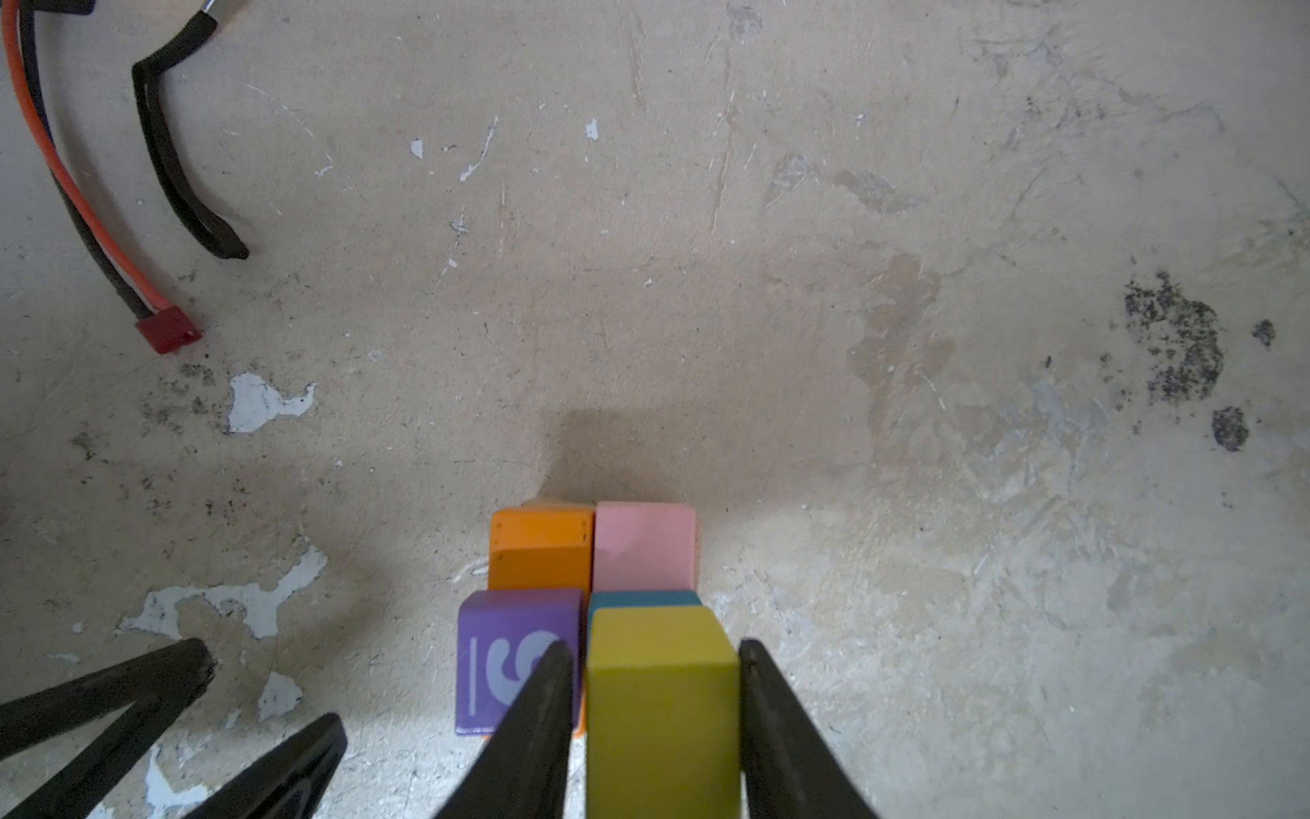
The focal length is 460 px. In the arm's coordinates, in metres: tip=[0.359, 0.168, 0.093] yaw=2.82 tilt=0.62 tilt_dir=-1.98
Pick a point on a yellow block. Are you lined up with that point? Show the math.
Yellow block: pixel (662, 658)
Where the gripper would land if lowered vertically: (648, 670)
Error right in the picture ≈ 0.002 m
Error up in the picture ≈ 0.004 m
Picture right, in the arm's axes = (cos(yaw), sin(yaw)) = (cos(2.82), sin(2.82)) = (-0.949, 0.316)
Picture up, in the arm's axes = (-sin(yaw), cos(yaw)) = (-0.316, -0.949)
Move = error right * picture right + error up * picture up = 0.002 * (-0.949, 0.316) + 0.004 * (-0.316, -0.949) = (-0.003, -0.003) m
Goal = tip + move = (0.359, 0.168) + (-0.003, -0.003) = (0.356, 0.165) m
Distance to move = sqrt((-0.003)^2 + (-0.003)^2) = 0.004 m
Lined up (within 0.02 m)? 0.004 < 0.02, so yes
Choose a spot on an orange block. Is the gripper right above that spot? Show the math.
Orange block: pixel (539, 533)
Where the gripper would land if lowered vertically: (648, 670)
Error right in the picture ≈ -0.029 m
Error up in the picture ≈ 0.022 m
Picture right, in the arm's axes = (cos(yaw), sin(yaw)) = (cos(2.82), sin(2.82)) = (-0.949, 0.316)
Picture up, in the arm's axes = (-sin(yaw), cos(yaw)) = (-0.316, -0.949)
Move = error right * picture right + error up * picture up = -0.029 * (-0.949, 0.316) + 0.022 * (-0.316, -0.949) = (0.021, -0.030) m
Goal = tip + move = (0.359, 0.168) + (0.021, -0.030) = (0.380, 0.138) m
Distance to move = sqrt(0.021^2 + (-0.030)^2) = 0.037 m
Lined up (within 0.02 m)? 0.037 >= 0.02, so no
